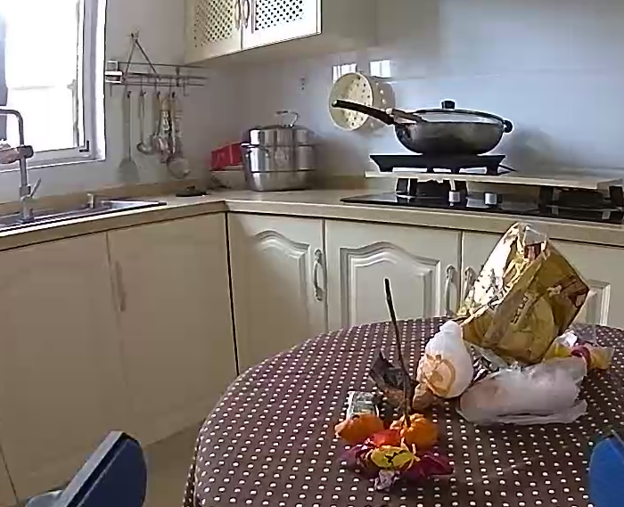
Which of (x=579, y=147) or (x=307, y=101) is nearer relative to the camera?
(x=579, y=147)

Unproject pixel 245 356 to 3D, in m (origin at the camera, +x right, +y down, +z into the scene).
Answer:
(-0.226, 0.344, 1.828)

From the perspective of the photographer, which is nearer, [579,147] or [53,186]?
[579,147]

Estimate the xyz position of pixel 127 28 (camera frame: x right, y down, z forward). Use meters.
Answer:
(-0.755, -0.902, 2.001)

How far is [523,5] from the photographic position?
1.564 meters

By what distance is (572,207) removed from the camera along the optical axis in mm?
1310

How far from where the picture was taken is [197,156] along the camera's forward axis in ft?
7.605

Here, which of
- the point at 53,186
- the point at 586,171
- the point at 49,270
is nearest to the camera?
the point at 49,270

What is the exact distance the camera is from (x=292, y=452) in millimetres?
426

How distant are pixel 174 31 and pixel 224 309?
3.987 ft

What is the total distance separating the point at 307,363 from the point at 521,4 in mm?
1492

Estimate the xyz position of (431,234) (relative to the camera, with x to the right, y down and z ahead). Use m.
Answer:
(0.281, -0.045, 1.289)

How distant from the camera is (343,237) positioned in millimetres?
1469

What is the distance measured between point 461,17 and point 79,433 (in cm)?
177.8

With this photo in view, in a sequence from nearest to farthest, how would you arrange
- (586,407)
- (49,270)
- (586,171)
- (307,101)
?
(586,407), (49,270), (586,171), (307,101)

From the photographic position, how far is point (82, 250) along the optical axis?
138.6 cm

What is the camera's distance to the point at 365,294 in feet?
4.760

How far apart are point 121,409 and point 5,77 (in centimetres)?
126.4

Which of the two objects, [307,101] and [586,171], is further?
[307,101]

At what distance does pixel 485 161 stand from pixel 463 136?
0.119 meters

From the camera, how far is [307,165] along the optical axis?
81.39 inches

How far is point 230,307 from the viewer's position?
1.816 meters

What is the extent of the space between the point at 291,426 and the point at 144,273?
1.175 m
